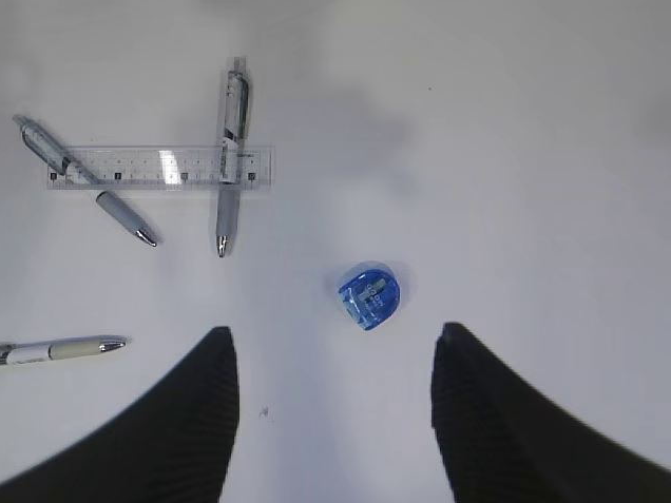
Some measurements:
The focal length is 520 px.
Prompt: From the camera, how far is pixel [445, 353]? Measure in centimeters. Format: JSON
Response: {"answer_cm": 10.6}

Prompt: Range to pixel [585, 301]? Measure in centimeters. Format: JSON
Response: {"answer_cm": 36.6}

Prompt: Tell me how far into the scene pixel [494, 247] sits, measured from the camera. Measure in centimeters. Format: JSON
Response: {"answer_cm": 37.2}

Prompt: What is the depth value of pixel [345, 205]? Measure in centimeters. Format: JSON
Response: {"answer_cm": 38.2}

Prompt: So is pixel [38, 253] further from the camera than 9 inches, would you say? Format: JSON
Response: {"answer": true}

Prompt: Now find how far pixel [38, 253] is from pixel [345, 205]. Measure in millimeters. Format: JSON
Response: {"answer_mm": 239}

